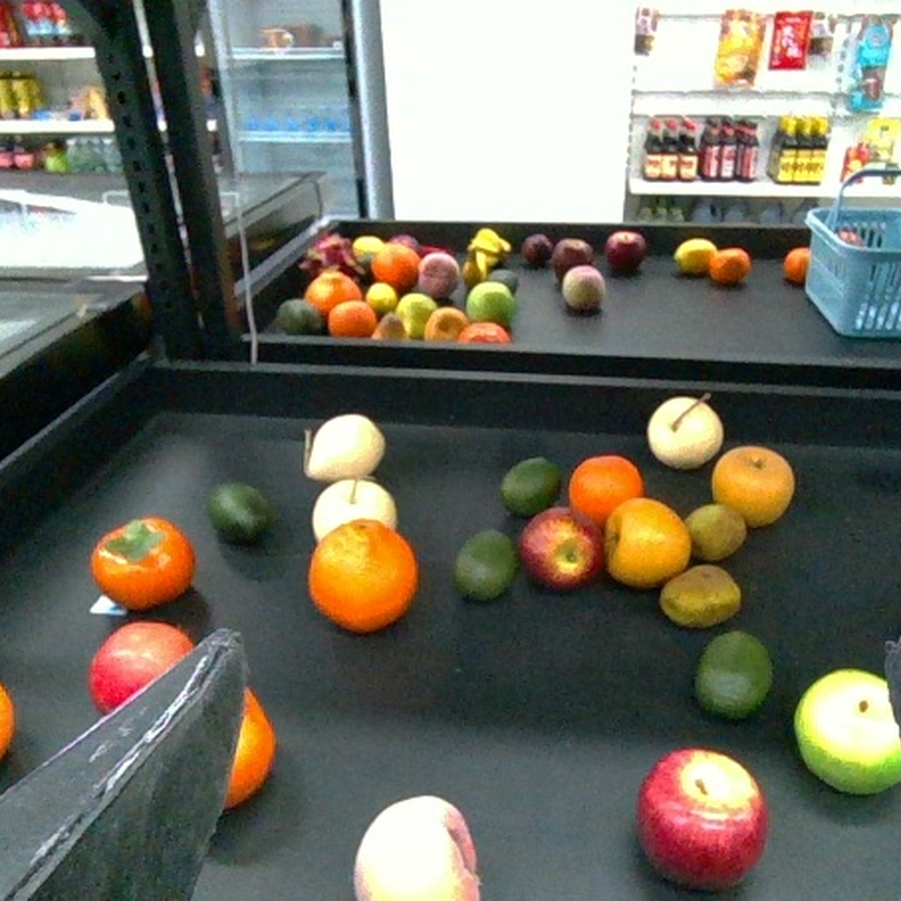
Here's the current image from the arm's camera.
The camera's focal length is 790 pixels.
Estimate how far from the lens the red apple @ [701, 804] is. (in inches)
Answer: Roughly 19.5 inches.
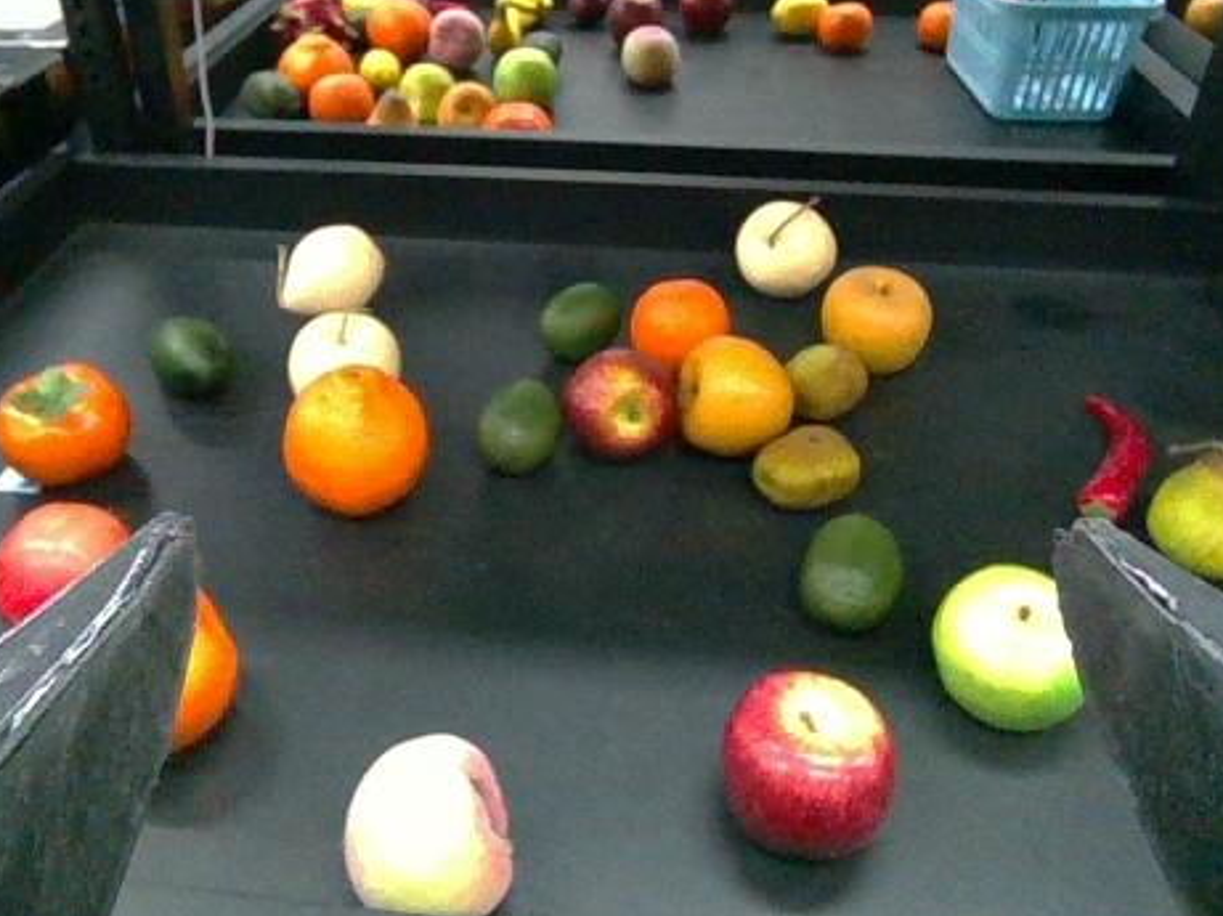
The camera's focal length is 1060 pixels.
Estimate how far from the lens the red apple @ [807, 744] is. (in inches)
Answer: Roughly 19.5 inches.
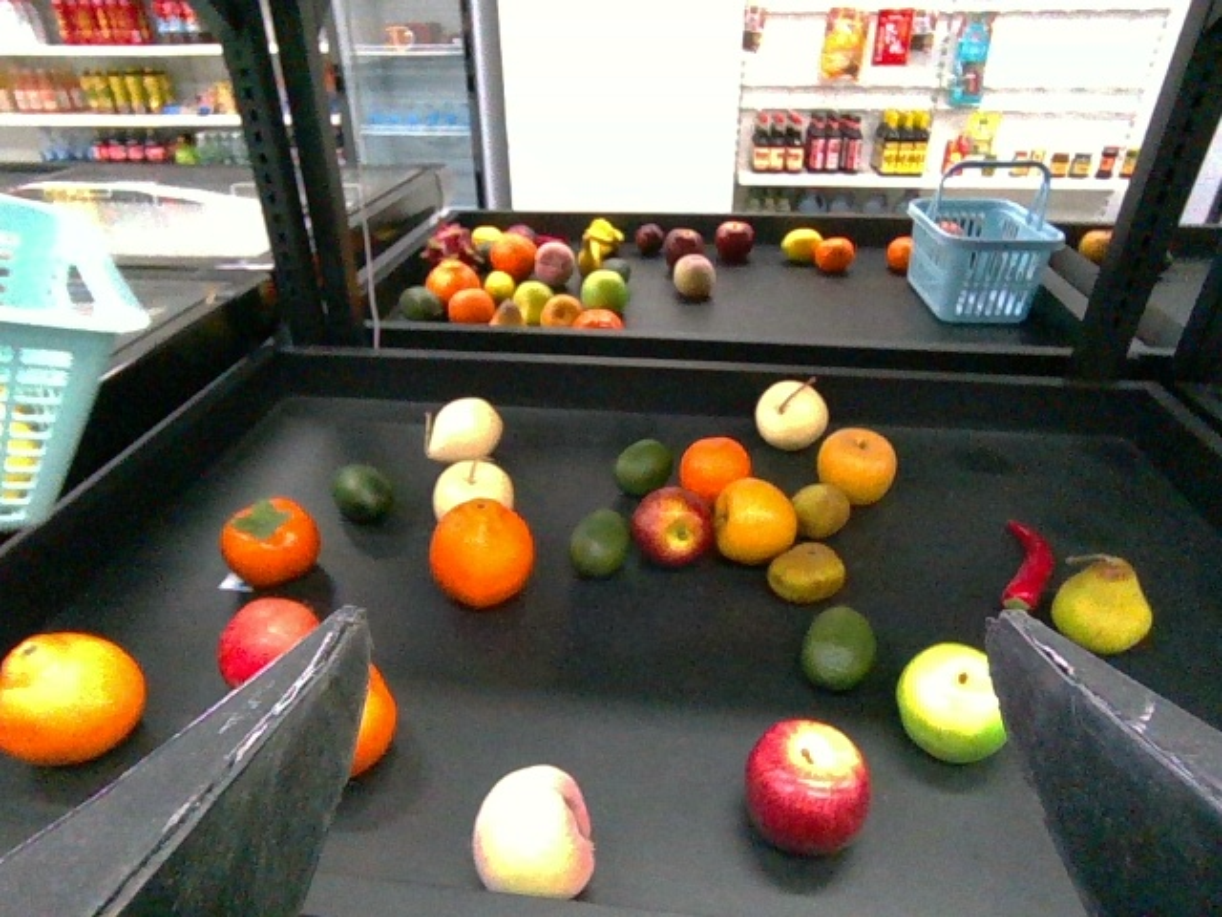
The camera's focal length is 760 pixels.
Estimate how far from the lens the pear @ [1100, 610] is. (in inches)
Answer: Roughly 26.4 inches.
